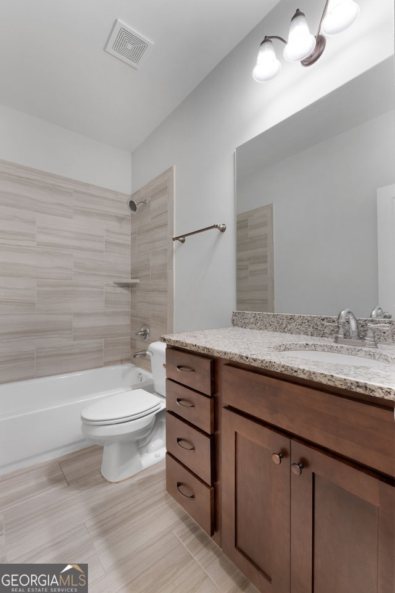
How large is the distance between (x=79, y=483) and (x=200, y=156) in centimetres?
221

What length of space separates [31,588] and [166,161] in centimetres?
258

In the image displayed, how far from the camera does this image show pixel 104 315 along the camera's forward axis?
2.66m

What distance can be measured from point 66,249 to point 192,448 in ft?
6.77

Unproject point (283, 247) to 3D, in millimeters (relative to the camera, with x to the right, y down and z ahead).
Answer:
(446, -254, 1369)

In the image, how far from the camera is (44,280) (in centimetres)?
232

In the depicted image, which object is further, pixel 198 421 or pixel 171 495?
pixel 171 495

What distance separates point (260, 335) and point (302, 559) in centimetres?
77

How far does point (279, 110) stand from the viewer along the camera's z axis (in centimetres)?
134

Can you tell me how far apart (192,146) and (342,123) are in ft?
3.63

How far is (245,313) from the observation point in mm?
1537

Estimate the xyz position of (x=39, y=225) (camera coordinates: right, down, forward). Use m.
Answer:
(-1.37, -0.62, 2.30)

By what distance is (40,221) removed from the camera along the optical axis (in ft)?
7.55

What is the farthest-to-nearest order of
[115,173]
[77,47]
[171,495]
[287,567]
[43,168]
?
[115,173], [43,168], [77,47], [171,495], [287,567]

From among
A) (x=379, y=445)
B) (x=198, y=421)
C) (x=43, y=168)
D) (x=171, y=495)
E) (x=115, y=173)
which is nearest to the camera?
(x=379, y=445)

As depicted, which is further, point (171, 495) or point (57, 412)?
point (57, 412)

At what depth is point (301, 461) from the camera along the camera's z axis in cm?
71

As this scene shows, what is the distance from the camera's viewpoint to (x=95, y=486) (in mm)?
1506

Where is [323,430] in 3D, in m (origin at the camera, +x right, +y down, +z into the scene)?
(0.32, 0.34, 0.67)

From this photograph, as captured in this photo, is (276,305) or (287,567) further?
(276,305)

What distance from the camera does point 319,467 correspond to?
0.68 meters

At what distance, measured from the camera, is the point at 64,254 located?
2422 millimetres

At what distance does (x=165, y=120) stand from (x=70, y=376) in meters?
2.38
